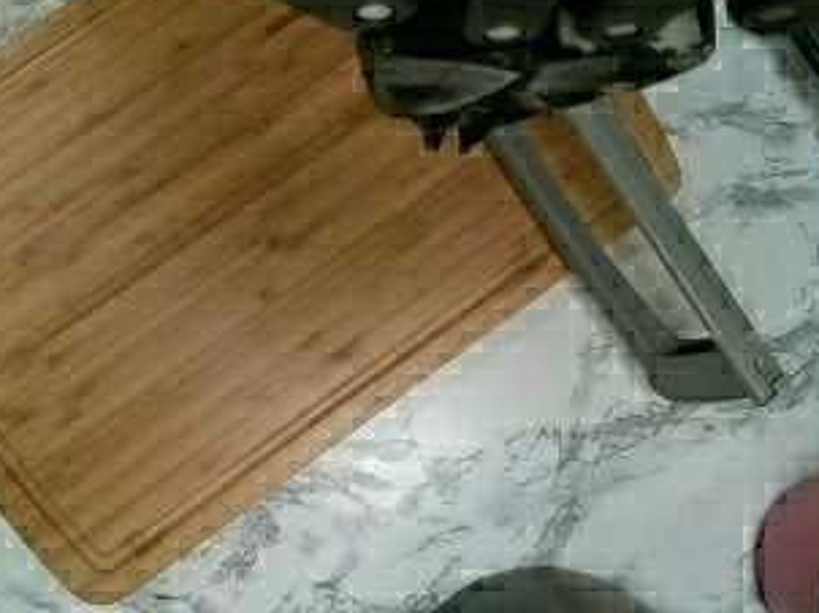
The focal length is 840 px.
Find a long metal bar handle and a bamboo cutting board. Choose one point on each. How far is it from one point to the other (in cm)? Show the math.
Long metal bar handle: pixel (584, 248), depth ≈ 44.0 cm
Bamboo cutting board: pixel (172, 288), depth ≈ 46.2 cm
Offset in the image plane ≈ 22.1 cm
Depth offset = 46.2 − 44.0 = 2.2 cm
Distance = √(offset in the image plane² + depth offset²) = √(22.1² + 2.2²) = 22.2 cm
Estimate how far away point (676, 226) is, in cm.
40.2
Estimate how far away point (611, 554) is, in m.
0.453
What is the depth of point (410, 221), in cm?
46.4
